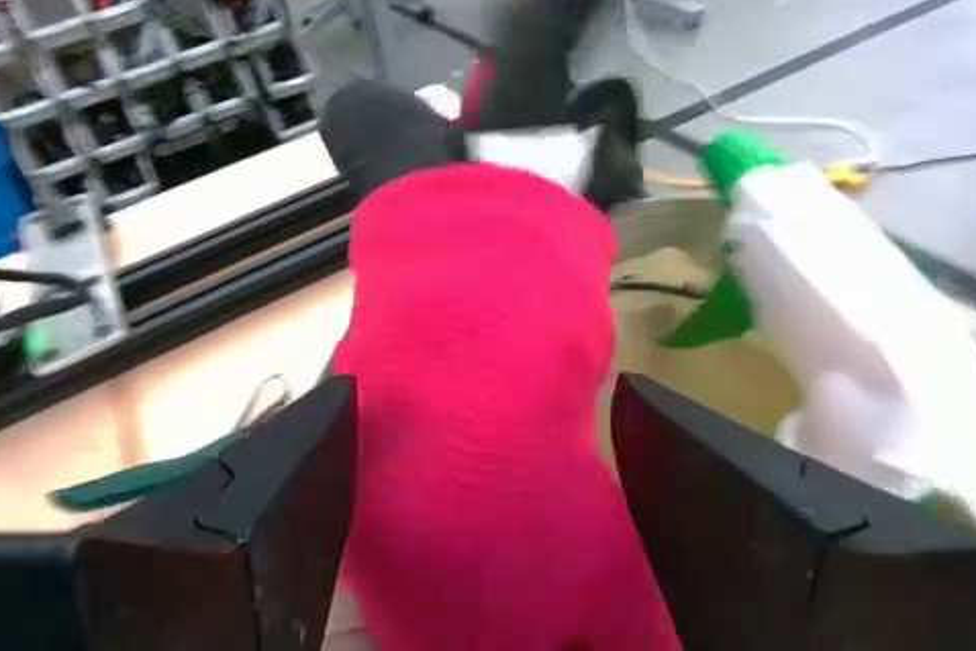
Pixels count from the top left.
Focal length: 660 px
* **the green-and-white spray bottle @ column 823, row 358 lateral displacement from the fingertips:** right by 6.6 centimeters
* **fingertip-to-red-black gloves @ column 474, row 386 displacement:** left by 0.1 centimeters, then up by 0.2 centimeters, then forward by 0.0 centimeters
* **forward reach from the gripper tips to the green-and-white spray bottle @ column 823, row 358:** 1.5 centimeters
